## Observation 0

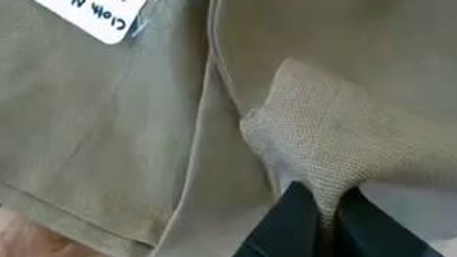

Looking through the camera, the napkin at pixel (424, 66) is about 177 mm away.
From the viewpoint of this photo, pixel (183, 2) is 180 mm away.
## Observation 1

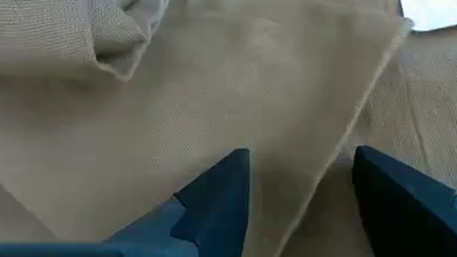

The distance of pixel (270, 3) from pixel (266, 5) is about 2 mm.
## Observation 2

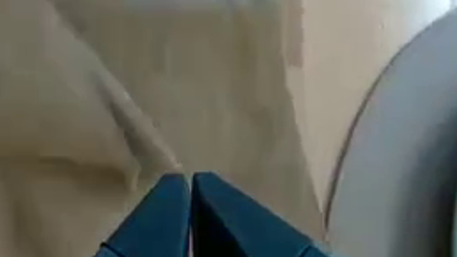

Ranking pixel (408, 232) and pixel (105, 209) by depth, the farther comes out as pixel (408, 232).
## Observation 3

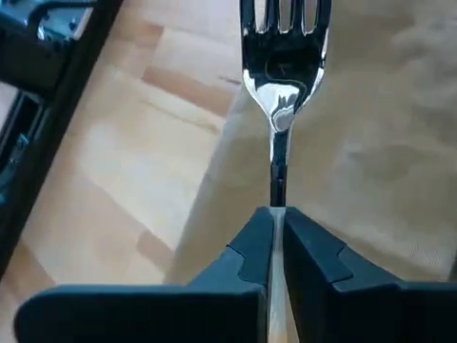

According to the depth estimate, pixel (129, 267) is 230 mm from the camera.
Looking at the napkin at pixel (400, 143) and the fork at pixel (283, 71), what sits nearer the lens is the fork.
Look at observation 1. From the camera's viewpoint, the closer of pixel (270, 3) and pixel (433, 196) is pixel (433, 196).
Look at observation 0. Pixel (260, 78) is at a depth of 171 mm.
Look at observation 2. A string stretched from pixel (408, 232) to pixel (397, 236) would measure 6 mm.
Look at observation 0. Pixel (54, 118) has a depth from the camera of 185 mm.
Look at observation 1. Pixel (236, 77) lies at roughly 131 mm from the camera.
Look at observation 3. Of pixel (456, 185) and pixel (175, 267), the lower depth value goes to pixel (456, 185).
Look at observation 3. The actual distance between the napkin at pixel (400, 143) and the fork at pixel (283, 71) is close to 83 mm.
